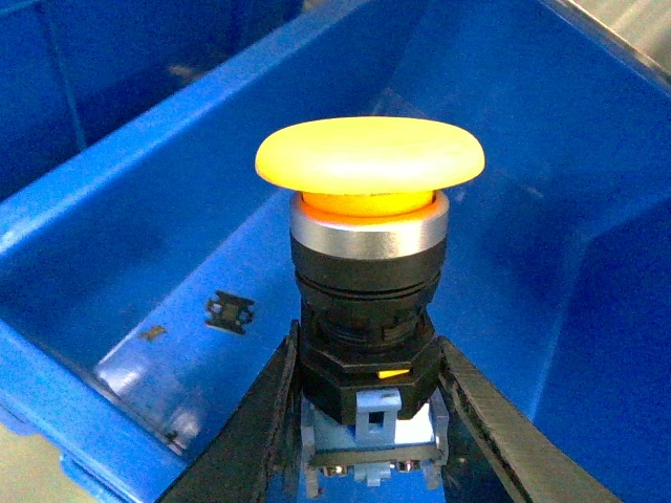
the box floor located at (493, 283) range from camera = 0.407 metres
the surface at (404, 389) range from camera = 0.079 metres
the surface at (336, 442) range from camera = 0.082 metres
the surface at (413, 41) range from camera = 0.431 metres
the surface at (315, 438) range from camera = 0.081 metres
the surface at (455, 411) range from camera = 0.077 metres
